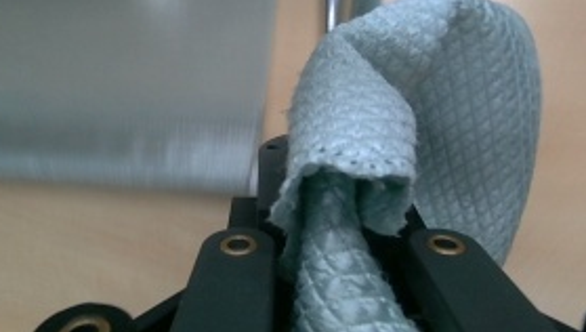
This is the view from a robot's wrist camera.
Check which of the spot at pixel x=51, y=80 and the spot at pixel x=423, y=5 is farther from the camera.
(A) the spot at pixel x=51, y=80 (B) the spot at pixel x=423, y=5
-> A
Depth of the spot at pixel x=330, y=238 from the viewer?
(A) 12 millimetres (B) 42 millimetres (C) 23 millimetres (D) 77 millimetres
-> D
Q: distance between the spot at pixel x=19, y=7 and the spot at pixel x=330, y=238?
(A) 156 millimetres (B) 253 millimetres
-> B
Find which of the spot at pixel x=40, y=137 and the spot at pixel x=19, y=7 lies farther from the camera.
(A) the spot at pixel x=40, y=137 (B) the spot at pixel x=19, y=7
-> B
